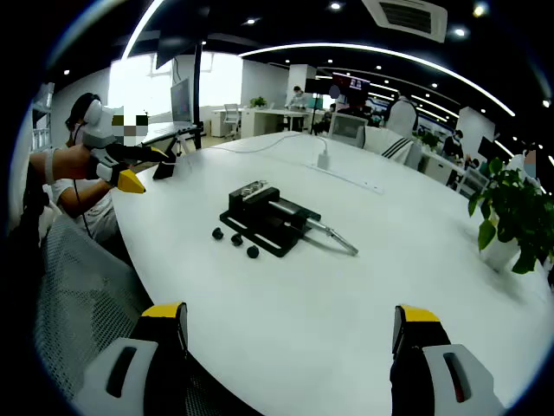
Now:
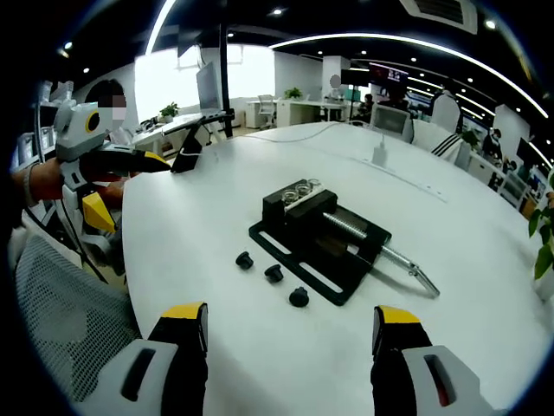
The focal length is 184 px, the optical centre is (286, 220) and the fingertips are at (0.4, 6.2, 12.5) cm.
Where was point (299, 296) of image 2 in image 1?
[252, 250]
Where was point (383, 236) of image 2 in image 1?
[307, 212]
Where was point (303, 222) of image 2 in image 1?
[255, 207]
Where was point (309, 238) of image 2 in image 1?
[260, 218]
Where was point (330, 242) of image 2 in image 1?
[273, 219]
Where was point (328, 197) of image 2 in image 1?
[272, 191]
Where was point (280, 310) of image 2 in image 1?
[239, 261]
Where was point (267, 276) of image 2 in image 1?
[232, 241]
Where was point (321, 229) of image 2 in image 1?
[268, 211]
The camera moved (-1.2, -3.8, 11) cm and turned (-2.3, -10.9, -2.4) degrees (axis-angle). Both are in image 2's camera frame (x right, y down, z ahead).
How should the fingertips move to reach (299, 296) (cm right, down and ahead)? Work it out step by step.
In image 1: (252, 250)
Lens distortion: small
Without the rotation = (252, 250) rotated by (2.3, 10.9, 2.4) degrees = (286, 241)
Parallax in y = 241 - 296 = -55 px
Pixels from centre = 241 - 220 = 21 px
Depth = (focal length · move down - pixels from centre · move ahead) / parallax = (184 · (-3.8) - 21 · 11) / (-55) = (-699.2 - 231) / (-55) = -930.2 / (-55) = 16.9 cm
Right of the camera ≈ 1.2 cm
Down from the camera ≈ 7.5 cm
Offset = (right, down, depth) - fingertips = (1.2, 7.5, 16.9) - (0.4, 6.2, 12.5) = (0.8, 1.3, 4.4) cm
Between the fingers? no
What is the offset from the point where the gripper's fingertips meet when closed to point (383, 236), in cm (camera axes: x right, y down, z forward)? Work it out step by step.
In image 1: (307, 212)
Lens distortion: too large to triangulate
Estimated depth ≈ 17.6 cm
Right of the camera ≈ 10.3 cm
Down from the camera ≈ 1.7 cm
Offset = (right, down, depth) - fingertips = (10.3, 1.7, 17.6) - (0.4, 6.2, 12.5) = (9.9, -4.5, 5.1) cm
Between the fingers? no
